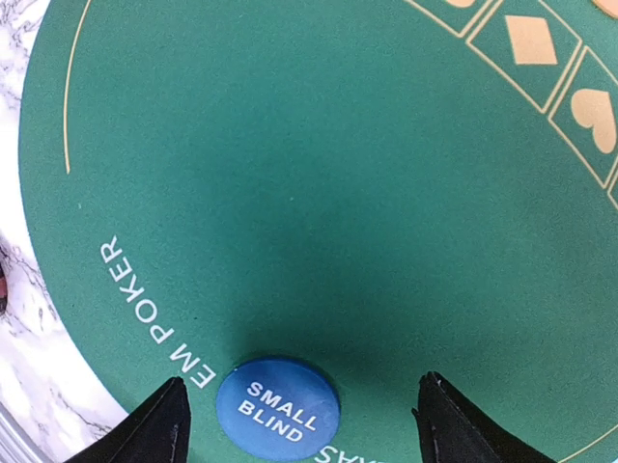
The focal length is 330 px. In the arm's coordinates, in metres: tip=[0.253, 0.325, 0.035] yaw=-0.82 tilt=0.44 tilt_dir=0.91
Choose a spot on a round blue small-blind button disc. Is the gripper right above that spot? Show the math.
Round blue small-blind button disc: at (277, 407)
Where the gripper would land: (308, 371)
Error right in the image ≈ -0.011 m
Error up in the image ≈ -0.015 m
Image right, in the arm's axes = (cos(yaw), sin(yaw)) = (cos(-0.82), sin(-0.82)) = (0.682, -0.731)
Image up, in the arm's axes = (-sin(yaw), cos(yaw)) = (0.731, 0.682)
Move = error right · image right + error up · image up = -0.011 · (0.682, -0.731) + (-0.015) · (0.731, 0.682) = (-0.018, -0.002) m
New position = tip + move = (0.253, 0.325) + (-0.018, -0.002) = (0.235, 0.323) m
Length of the move = √((-0.018)² + (-0.002)²) = 0.018 m
Lined up (within 0.02 m)? 0.018 < 0.02, so yes
